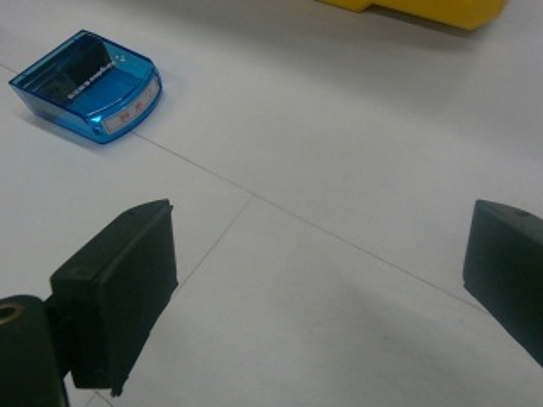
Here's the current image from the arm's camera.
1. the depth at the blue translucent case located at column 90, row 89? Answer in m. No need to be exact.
~0.19 meters
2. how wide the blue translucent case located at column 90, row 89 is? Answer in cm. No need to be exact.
~6 centimeters
